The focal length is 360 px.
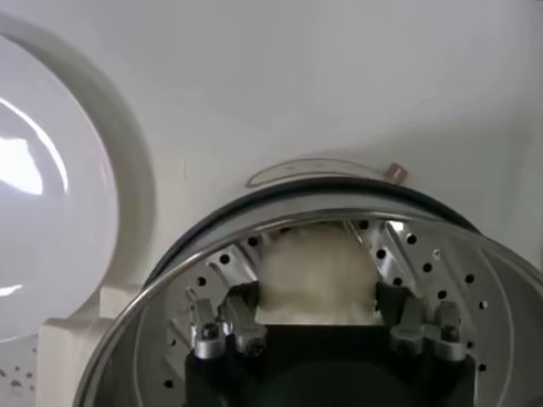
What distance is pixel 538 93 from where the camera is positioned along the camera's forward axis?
0.35 meters

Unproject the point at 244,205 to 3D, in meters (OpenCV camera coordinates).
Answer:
(-0.016, 0.001, 0.227)

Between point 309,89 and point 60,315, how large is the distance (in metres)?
0.36

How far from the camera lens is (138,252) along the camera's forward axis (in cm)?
40.6

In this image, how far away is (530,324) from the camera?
0.23 meters

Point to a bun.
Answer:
(313,271)

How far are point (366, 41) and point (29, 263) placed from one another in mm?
418

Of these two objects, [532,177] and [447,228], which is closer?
[447,228]

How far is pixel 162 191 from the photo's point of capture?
38.7 cm

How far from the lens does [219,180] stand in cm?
38.3

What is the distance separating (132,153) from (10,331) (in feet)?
0.80

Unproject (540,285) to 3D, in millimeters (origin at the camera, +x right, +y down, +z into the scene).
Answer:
(137, 42, 172)

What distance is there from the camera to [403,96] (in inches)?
14.05

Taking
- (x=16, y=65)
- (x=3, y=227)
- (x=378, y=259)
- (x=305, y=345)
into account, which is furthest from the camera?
(x=3, y=227)

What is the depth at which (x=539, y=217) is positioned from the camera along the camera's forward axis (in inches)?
15.12

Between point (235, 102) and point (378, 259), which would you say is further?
point (235, 102)

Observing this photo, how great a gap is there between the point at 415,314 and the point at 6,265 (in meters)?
0.42

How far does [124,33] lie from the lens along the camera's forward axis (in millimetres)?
349
